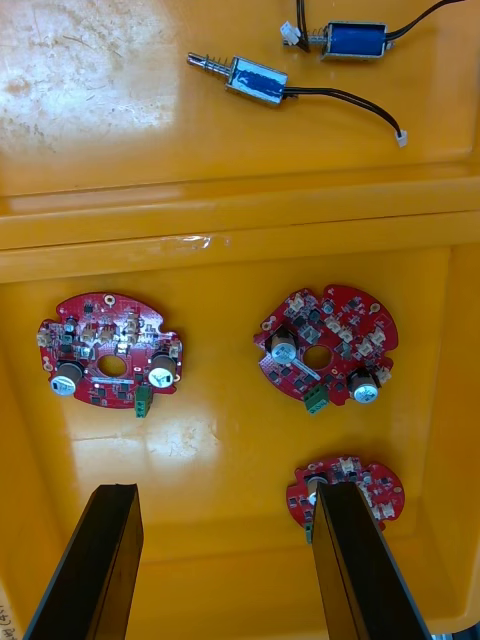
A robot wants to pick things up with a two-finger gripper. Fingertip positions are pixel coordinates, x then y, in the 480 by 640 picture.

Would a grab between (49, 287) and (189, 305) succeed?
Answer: No

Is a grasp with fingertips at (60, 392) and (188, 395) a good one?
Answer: Yes

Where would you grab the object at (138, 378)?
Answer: [[108, 280], [187, 388]]

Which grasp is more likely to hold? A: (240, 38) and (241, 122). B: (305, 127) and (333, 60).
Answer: A

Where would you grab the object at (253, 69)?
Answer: [[262, 129], [299, 57]]

